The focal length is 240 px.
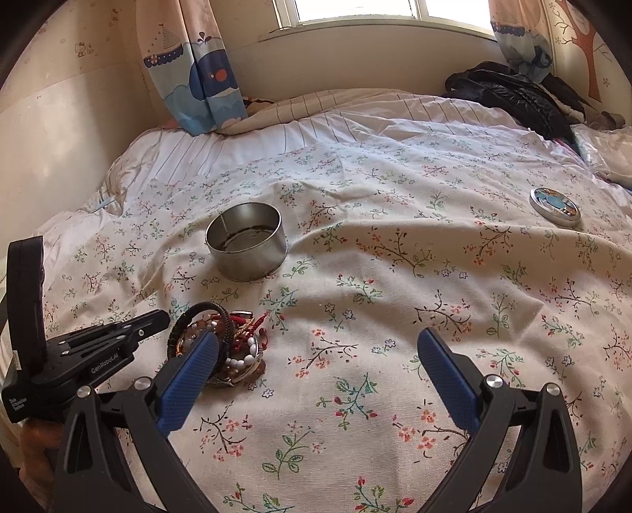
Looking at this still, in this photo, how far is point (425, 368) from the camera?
3.84 inches

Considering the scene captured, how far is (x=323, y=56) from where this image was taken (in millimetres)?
770

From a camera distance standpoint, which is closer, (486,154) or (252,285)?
(252,285)

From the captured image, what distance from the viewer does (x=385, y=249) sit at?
259 millimetres

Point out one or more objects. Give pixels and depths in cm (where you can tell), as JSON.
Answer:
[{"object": "bed", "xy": [395, 276], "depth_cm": 23.0}, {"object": "black jacket", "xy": [509, 98]}]

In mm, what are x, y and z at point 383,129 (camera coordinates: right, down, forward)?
(183, -377, 581)

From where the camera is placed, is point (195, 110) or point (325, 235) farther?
point (195, 110)

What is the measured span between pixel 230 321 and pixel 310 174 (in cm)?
32.8

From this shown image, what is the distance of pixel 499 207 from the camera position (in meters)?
0.252

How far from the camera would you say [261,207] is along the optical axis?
0.319 metres

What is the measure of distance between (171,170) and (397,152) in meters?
0.672

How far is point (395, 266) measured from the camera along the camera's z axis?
242 millimetres

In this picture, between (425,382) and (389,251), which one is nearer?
(425,382)

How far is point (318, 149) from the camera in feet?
1.748

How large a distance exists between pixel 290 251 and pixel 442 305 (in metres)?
0.193

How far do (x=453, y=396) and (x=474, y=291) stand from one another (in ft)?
0.532

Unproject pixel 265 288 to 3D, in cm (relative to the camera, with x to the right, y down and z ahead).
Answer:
(-5.9, 2.6, 27.0)

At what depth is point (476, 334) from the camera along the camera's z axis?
177mm
